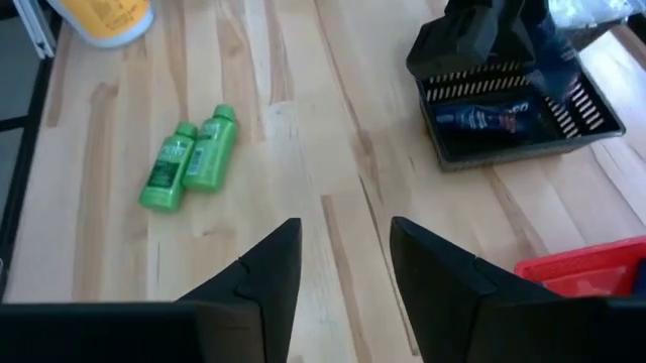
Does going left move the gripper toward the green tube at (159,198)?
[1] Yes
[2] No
1
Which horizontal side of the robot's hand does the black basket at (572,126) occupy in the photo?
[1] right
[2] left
1
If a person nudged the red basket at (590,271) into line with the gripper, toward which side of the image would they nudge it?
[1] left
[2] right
1
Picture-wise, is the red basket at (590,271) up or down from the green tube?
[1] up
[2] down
2
